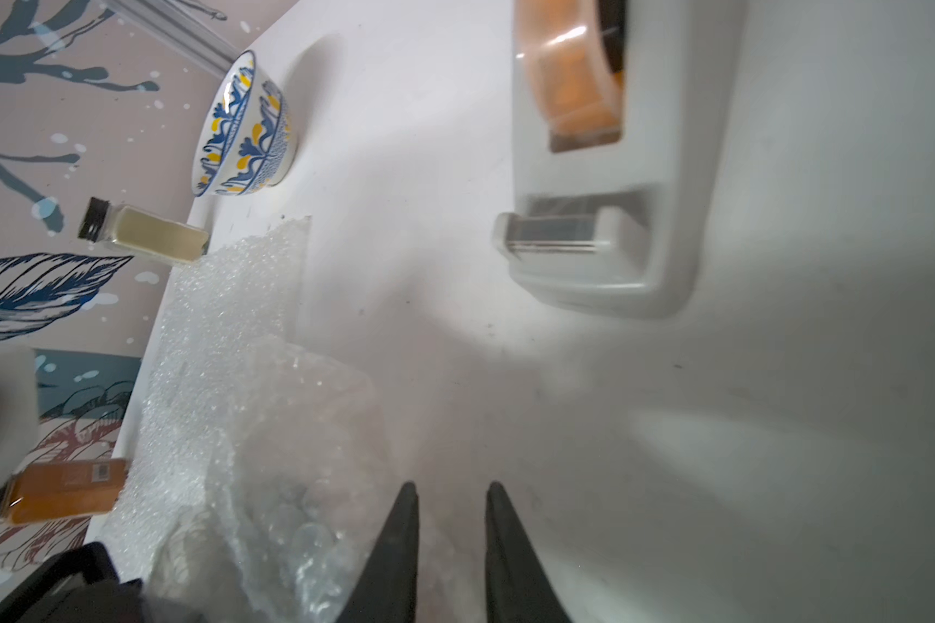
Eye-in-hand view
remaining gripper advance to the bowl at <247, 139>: 0.232 m
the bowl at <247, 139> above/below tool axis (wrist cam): up: 0.060 m
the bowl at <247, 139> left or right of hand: left
